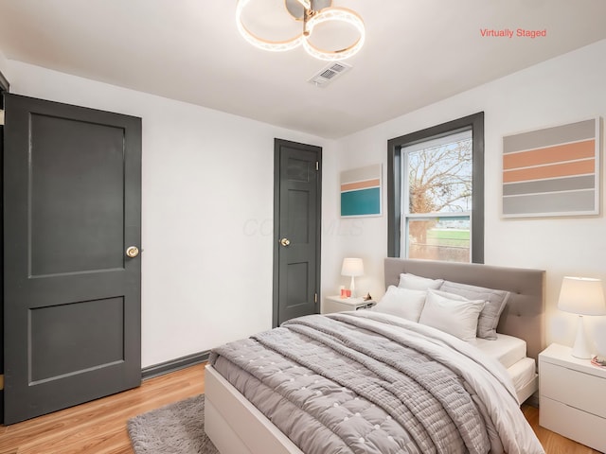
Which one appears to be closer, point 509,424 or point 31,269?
point 509,424

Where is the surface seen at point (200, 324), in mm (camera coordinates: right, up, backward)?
(-1023, -976, -3016)

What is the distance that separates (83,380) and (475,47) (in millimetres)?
3727

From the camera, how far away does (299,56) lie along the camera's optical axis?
217cm

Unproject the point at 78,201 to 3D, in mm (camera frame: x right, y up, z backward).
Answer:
(-1719, 192, -2314)

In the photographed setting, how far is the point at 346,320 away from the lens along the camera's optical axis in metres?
2.23

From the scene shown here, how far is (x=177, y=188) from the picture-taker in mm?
2887

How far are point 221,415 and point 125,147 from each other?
84.3 inches

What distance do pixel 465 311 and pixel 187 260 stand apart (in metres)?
2.43

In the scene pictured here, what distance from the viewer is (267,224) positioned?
11.5 ft

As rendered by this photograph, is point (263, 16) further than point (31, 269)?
No

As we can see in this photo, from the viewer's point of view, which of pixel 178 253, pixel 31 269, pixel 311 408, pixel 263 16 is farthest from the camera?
pixel 178 253

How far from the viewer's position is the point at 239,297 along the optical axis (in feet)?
10.8

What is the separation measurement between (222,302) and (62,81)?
2.33 meters

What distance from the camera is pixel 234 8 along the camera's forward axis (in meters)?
1.71

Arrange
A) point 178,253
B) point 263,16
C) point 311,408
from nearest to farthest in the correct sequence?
point 311,408, point 263,16, point 178,253

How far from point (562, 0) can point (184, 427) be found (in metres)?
3.38

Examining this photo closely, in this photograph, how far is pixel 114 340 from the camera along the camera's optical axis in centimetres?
244

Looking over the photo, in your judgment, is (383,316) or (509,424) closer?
(509,424)

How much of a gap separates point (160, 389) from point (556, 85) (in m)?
3.86

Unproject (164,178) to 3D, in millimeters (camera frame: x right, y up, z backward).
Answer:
(-1289, 453, -2814)

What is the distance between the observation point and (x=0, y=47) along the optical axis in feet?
6.79

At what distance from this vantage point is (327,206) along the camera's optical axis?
4.04 m
